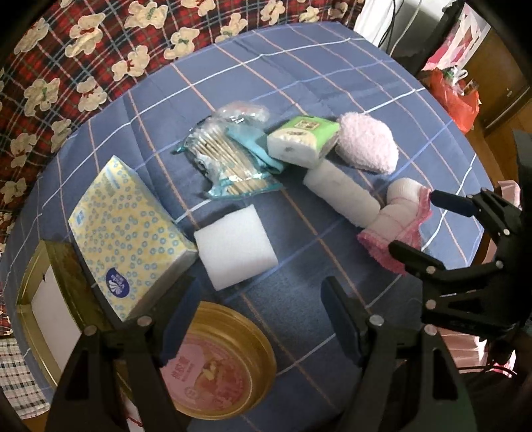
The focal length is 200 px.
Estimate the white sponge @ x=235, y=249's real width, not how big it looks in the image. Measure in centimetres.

Best guess: 5.8cm.

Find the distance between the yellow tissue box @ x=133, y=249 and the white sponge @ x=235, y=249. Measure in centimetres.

My estimate is 8.4cm.

